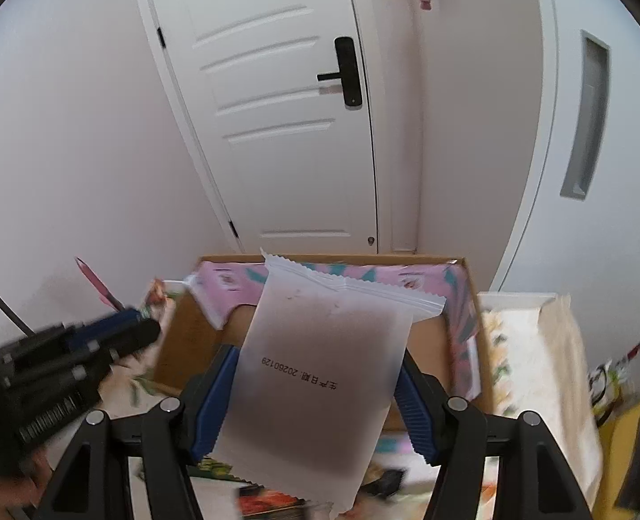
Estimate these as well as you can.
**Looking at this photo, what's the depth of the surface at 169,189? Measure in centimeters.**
Approximately 100.7 centimeters

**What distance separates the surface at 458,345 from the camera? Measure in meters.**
Approximately 0.251 meters

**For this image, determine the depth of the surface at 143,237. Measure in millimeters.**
Approximately 885 millimeters

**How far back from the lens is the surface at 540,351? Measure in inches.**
Approximately 10.1 inches

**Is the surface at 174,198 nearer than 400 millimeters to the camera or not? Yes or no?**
No

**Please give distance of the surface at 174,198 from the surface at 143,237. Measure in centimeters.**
Approximately 24.0 centimeters

